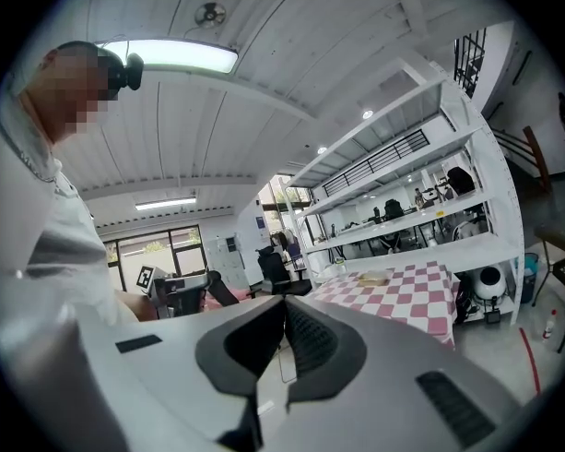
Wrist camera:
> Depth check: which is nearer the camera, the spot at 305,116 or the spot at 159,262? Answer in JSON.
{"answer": "spot at 305,116"}
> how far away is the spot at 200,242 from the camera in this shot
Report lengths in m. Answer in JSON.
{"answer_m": 4.09}
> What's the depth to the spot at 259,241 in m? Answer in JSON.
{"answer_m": 4.92}
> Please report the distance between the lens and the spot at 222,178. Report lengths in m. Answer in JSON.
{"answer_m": 2.74}
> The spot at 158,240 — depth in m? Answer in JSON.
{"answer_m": 3.37}
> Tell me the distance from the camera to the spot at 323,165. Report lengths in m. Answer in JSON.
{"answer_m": 1.47}
